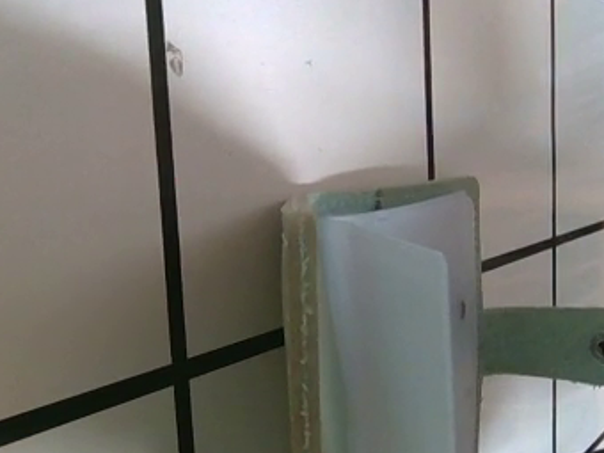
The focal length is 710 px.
viewer distance to the holder near (389, 370) (metres)	0.125
point (361, 158) depth from viewpoint (metres)	0.174
est. distance the holder near (389, 370) to point (121, 336) (metres)	0.047
point (121, 336) depth (from camera) (metres)	0.114
